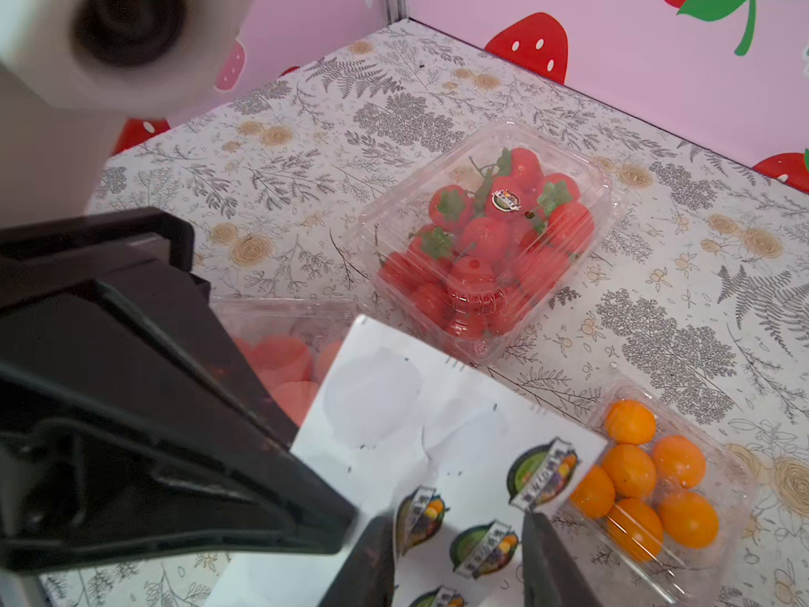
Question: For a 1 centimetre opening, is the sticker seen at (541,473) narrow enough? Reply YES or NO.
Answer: NO.

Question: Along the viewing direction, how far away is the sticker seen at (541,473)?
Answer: Approximately 101 millimetres.

